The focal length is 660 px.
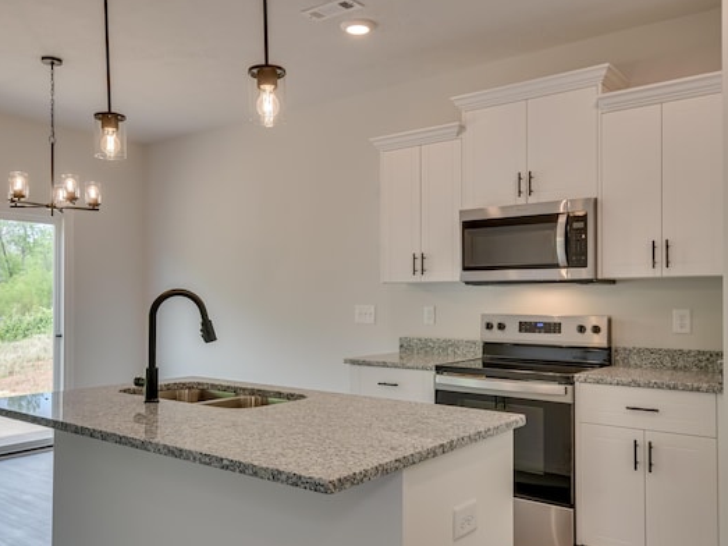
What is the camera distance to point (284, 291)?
5.04 m

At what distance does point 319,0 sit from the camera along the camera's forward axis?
313 centimetres

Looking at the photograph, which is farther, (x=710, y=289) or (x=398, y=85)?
(x=398, y=85)

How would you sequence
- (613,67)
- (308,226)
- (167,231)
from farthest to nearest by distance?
(167,231), (308,226), (613,67)

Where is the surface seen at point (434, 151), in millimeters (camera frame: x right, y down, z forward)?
(411, -706, 3808)

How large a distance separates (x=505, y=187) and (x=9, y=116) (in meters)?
3.95

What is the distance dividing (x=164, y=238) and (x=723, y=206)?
4596mm

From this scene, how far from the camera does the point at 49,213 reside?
5.43 metres

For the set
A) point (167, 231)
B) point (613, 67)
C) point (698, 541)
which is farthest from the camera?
point (167, 231)

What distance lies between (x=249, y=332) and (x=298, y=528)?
368 cm

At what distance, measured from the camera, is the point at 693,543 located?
2.74 metres

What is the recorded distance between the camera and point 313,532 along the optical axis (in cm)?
163

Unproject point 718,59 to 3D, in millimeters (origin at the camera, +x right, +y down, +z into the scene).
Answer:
(1738, -1046, 3221)

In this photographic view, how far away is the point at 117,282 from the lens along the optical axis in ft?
19.2

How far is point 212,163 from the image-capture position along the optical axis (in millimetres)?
5579

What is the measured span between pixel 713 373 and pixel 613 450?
63cm

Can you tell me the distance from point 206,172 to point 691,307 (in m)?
3.94

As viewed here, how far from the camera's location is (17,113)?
5.09 meters

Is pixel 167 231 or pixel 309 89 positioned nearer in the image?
pixel 309 89

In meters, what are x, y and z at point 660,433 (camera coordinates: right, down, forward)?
(1.27, 0.69, 2.80)

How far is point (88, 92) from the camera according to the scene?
179 inches

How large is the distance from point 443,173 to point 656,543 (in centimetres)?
214
